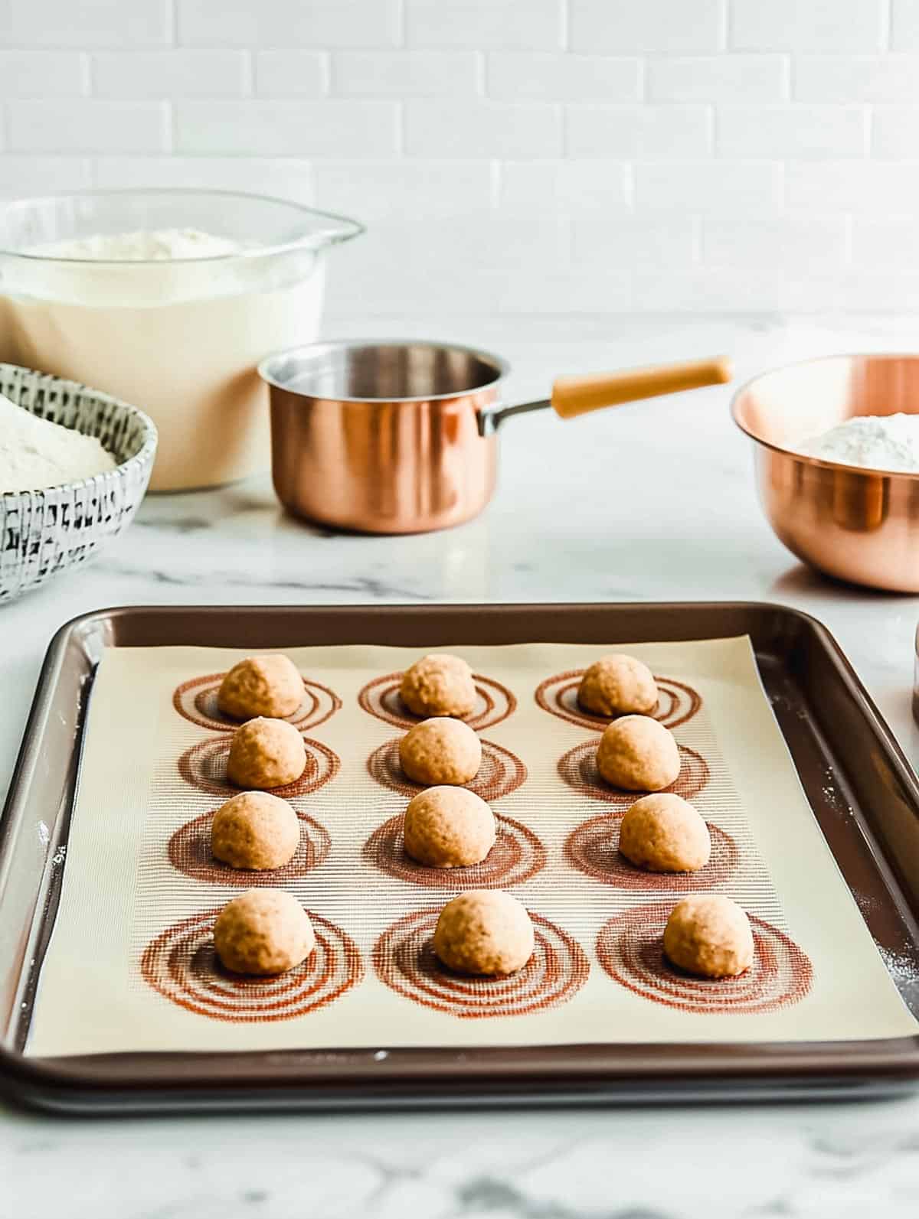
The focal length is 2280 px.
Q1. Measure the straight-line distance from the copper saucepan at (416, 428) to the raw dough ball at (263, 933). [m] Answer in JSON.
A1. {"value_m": 0.39}

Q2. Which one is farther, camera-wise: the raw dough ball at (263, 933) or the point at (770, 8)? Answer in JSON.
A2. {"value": "point at (770, 8)"}

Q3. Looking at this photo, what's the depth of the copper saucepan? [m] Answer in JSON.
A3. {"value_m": 1.21}

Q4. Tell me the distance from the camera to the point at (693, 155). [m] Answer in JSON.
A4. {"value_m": 1.64}

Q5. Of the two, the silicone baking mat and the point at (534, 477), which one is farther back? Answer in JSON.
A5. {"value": "point at (534, 477)"}

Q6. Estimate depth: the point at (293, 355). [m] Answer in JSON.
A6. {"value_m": 1.29}

